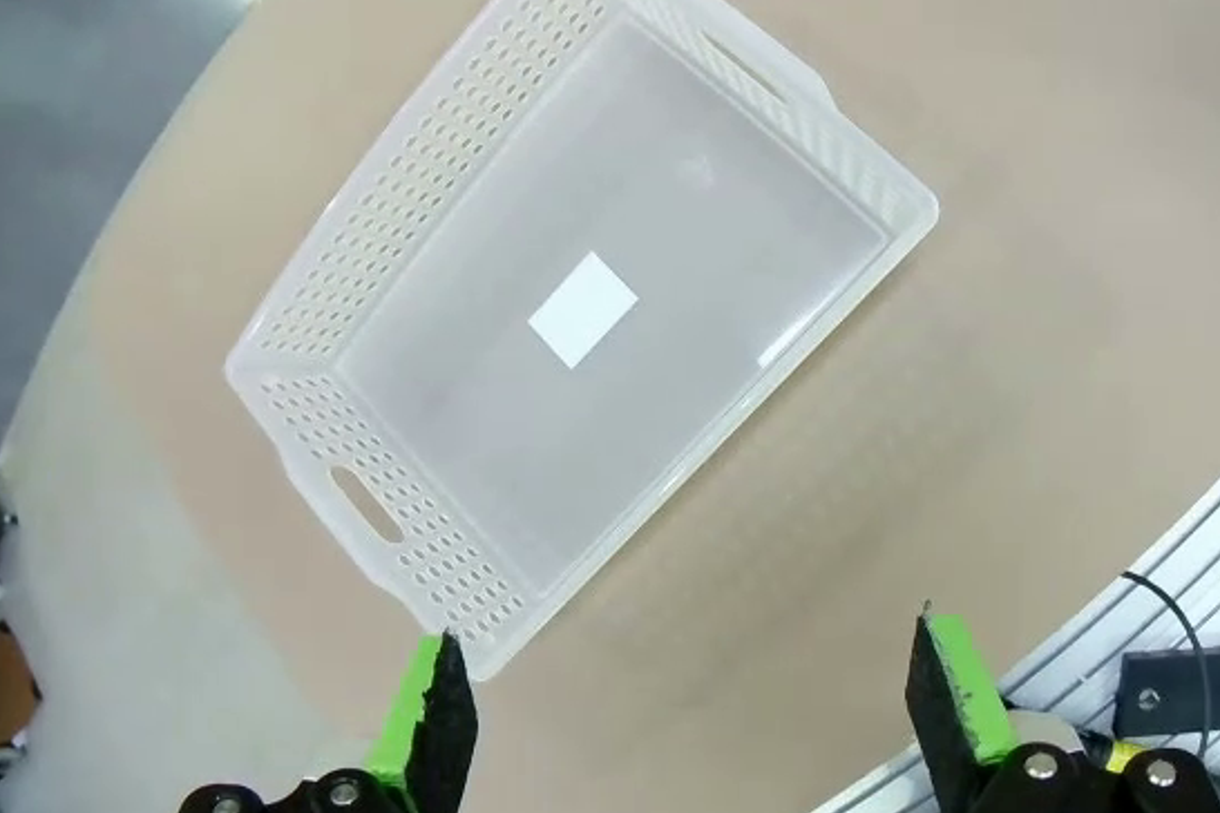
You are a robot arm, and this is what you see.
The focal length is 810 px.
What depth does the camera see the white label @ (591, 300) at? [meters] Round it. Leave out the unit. 0.40
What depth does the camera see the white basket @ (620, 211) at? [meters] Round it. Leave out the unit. 0.39
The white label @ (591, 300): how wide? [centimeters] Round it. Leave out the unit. 5
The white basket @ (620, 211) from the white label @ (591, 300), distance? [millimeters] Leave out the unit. 47
